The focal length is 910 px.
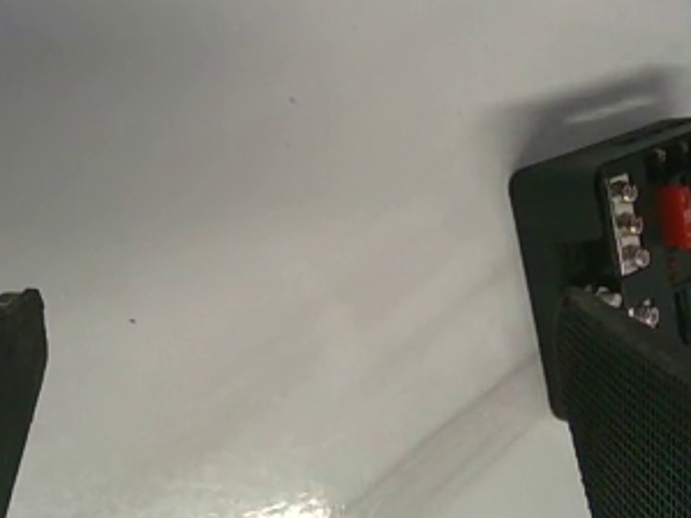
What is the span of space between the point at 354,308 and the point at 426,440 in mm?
47

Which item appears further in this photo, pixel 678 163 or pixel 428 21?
pixel 678 163

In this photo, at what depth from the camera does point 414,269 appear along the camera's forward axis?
0.265 meters

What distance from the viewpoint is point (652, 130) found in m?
0.304

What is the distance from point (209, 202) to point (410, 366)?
0.079m

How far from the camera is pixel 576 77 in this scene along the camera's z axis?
299 mm

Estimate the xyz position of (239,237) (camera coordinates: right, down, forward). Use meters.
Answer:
(-0.027, -0.006, 0.232)

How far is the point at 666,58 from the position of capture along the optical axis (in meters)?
0.325

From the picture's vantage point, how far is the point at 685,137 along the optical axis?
0.286 metres

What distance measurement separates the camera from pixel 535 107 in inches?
11.38

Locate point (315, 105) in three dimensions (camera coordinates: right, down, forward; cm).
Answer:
(-0.8, -4.2, 24.3)

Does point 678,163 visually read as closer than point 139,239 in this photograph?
No

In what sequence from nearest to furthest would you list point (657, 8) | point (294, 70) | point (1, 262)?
point (1, 262) → point (294, 70) → point (657, 8)

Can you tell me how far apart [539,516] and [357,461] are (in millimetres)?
76

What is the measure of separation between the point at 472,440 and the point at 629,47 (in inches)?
5.71

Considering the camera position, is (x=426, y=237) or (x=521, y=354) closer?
(x=426, y=237)

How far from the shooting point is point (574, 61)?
298mm

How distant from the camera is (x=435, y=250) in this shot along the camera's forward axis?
0.269 m

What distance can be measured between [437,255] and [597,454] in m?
0.139

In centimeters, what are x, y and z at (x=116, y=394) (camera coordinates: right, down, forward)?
(-5.5, 3.2, 21.6)

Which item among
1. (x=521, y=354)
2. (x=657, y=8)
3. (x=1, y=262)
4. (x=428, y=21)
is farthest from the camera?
(x=657, y=8)

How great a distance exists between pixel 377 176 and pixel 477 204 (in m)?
0.038

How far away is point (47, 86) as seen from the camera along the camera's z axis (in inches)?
7.95
